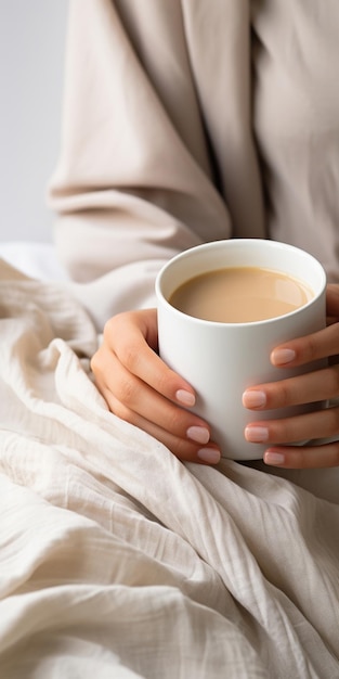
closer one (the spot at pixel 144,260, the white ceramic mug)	white ceramic mug
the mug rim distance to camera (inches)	28.1
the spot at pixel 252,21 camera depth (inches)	34.4
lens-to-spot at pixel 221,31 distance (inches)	34.0
